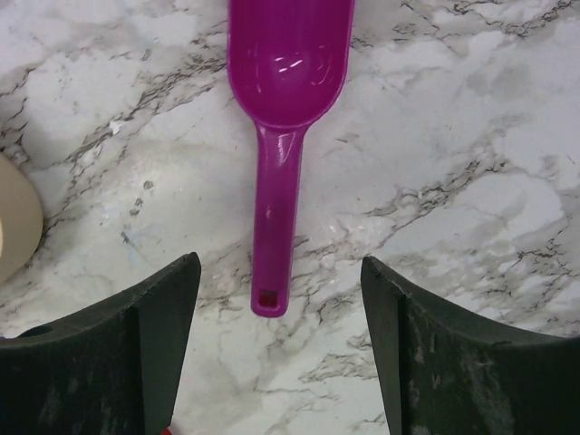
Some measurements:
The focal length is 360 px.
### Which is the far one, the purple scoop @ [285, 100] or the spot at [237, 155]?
The spot at [237, 155], by depth.

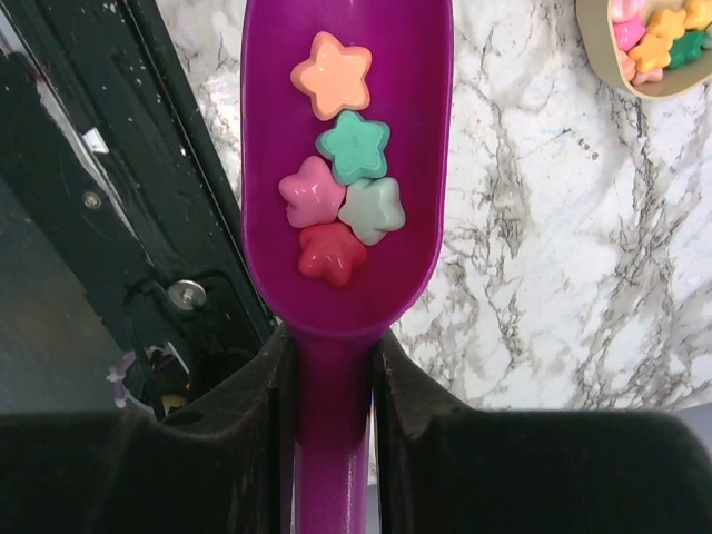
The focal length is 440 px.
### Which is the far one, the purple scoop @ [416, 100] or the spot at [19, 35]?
The spot at [19, 35], by depth.

